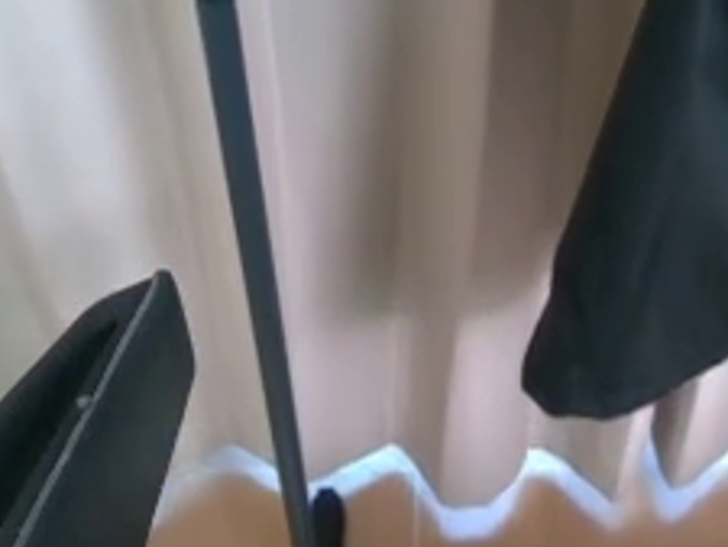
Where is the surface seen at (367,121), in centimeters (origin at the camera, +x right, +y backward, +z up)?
(0.6, -96.8, 13.5)

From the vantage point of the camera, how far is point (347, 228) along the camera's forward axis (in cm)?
105.8

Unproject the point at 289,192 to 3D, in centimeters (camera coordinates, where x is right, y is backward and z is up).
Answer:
(-6.6, -101.7, 7.4)

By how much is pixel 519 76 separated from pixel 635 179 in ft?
1.576

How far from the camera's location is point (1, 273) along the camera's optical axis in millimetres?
1132

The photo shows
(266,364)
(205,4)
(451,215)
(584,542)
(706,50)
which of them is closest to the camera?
(706,50)

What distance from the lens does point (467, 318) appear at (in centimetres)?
107.9

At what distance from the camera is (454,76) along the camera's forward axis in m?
0.904

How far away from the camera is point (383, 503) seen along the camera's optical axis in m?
1.307

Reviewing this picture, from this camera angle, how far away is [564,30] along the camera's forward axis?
0.918m

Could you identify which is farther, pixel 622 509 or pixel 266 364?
pixel 622 509

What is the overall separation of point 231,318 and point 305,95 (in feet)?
1.022

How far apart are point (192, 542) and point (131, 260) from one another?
1.293 feet

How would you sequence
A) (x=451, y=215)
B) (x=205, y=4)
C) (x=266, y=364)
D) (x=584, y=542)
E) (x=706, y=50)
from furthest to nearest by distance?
(x=584, y=542)
(x=451, y=215)
(x=266, y=364)
(x=205, y=4)
(x=706, y=50)

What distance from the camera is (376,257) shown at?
1092mm

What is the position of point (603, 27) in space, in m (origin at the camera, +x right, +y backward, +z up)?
(0.205, -0.901, 0.210)

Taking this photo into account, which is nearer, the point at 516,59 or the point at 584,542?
the point at 516,59

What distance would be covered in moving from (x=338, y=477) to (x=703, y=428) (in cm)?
45.4

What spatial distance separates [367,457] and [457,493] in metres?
0.132

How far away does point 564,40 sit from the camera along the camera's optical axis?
3.031 feet

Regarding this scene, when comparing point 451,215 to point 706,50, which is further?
point 451,215

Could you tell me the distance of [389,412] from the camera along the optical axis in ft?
4.164

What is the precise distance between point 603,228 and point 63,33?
1.911 ft
